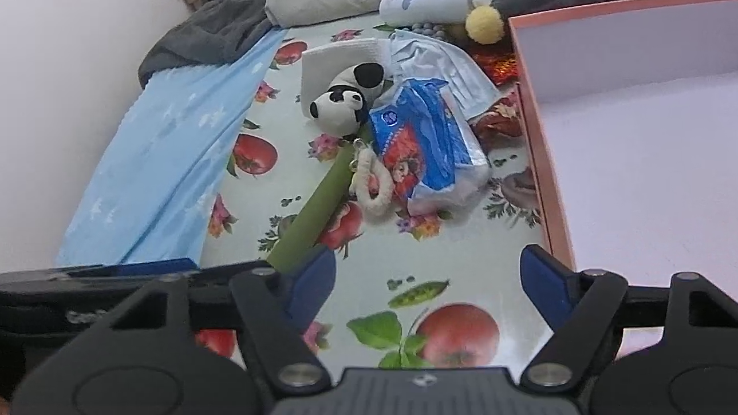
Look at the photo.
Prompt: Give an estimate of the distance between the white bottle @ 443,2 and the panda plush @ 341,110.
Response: 20.5 cm

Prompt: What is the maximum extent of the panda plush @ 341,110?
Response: 10.5 cm

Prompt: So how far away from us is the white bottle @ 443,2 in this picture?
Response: 54.2 cm

